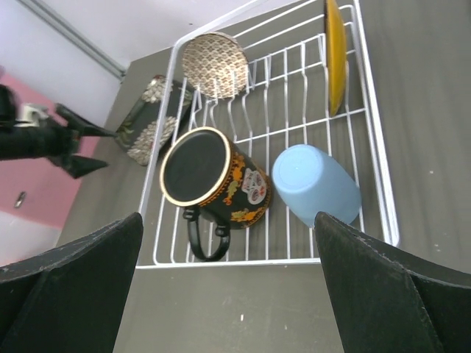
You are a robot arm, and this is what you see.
**If the blue cup were slid right in the camera's view with the gripper held still, would the two get closer?**
no

**In a Ken Burns effect going from the blue cup to the dark mug, does the view drift right or left?**
left

